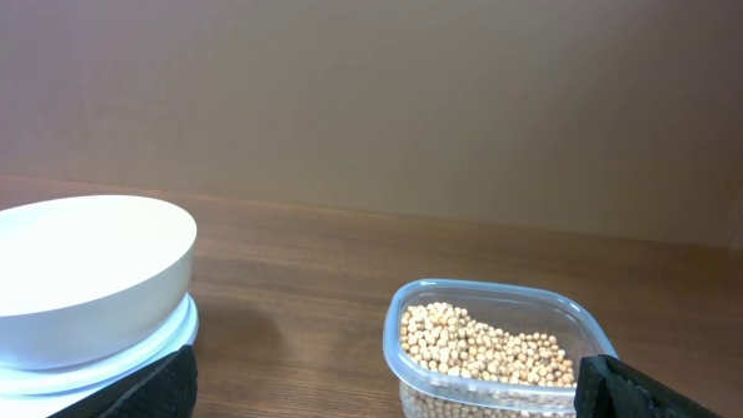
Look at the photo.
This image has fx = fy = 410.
Q1. The gripper must shift which way to line up with the white bowl at (95, 249), left or right?
A1. left

Q2. how far ahead of the gripper tips is the white bowl at (95, 249) along its axis
Answer in cm. Digits only.
A2. 24.0

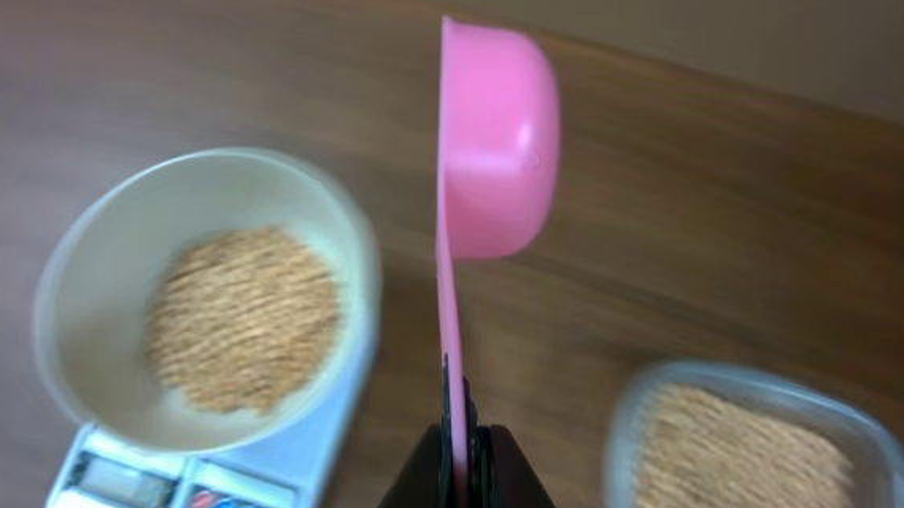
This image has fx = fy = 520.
Q3. The gripper must shift which way to line up with the white kitchen scale at (235, 499), left or right?
A3. left

Q4. how far ahead of the gripper tips is the white kitchen scale at (235, 499) along its axis
Answer in cm. Digits only.
A4. 14.9

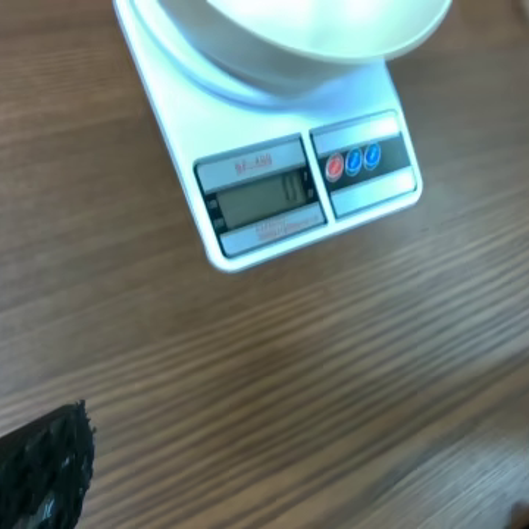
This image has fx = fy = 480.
Q5. The gripper must shift which way to line up with the scale at (296, 163), left or right?
A5. left

Q6. how far ahead of the gripper tips is the scale at (296, 163) along its axis
Answer in cm. Digits only.
A6. 20.6

